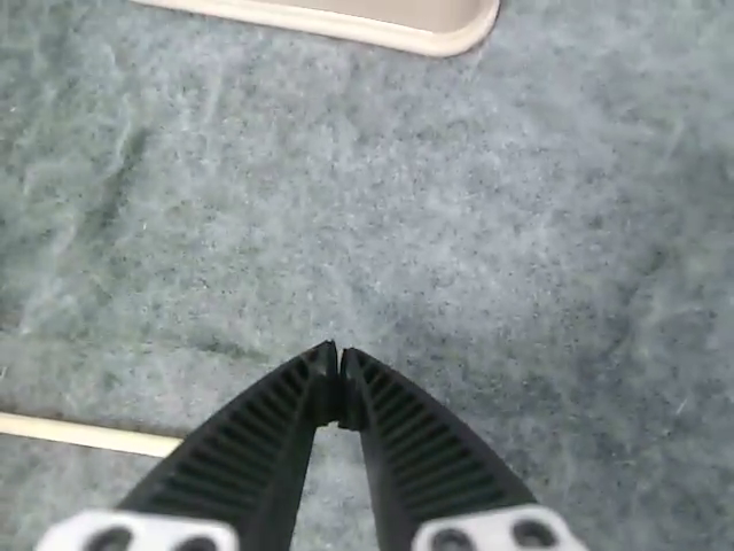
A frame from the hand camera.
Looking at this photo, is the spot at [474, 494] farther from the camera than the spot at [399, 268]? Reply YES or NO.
NO
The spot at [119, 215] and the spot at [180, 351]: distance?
5 centimeters
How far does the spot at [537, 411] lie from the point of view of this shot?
14 centimeters
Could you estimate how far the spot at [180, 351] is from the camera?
16 centimeters
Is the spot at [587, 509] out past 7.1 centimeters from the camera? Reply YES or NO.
YES
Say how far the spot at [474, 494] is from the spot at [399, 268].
9 centimeters
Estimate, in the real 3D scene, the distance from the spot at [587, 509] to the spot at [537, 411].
3 centimeters
